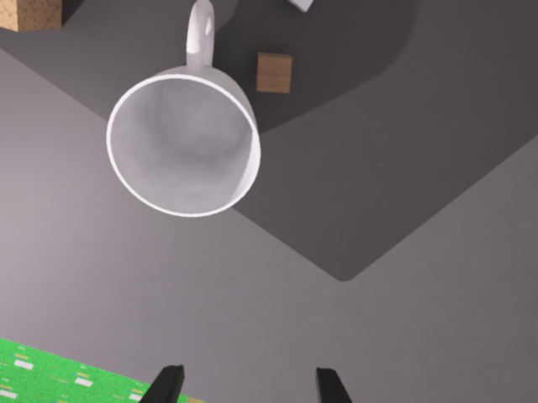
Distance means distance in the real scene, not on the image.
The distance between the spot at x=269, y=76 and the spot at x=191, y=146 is 95 millimeters.
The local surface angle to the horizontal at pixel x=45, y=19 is 90 deg.
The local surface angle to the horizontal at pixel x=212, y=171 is 84 deg.
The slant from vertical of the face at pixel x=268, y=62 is 89 deg.
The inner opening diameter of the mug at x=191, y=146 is 89 millimeters.
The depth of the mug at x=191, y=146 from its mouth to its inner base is 90 millimeters.
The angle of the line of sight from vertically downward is 30 deg.
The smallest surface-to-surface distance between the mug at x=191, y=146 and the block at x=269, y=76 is 9 millimeters.
